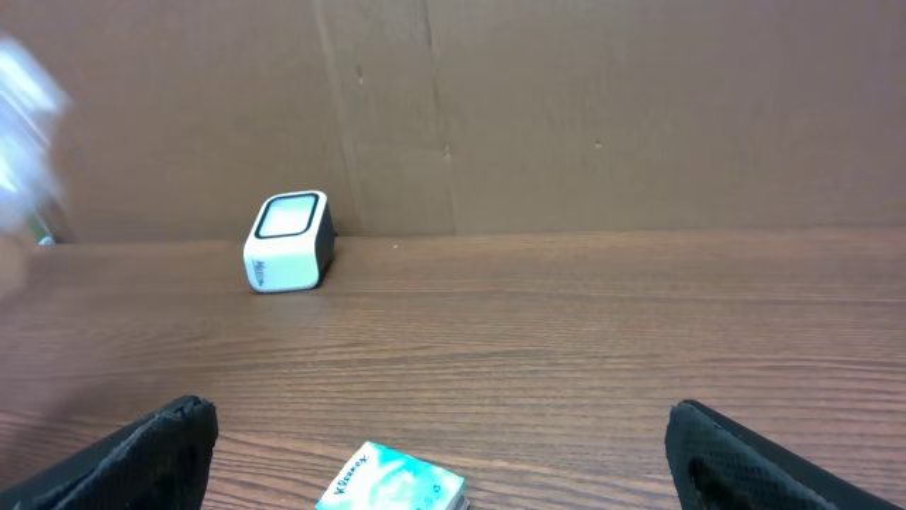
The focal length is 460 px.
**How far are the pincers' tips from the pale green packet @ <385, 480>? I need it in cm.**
The gap is 19.9cm.

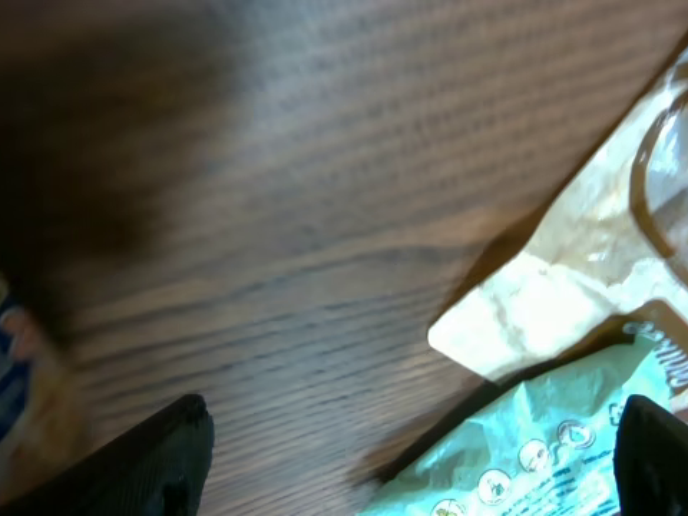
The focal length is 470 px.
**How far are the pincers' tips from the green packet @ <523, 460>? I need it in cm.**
The gap is 9.3cm.

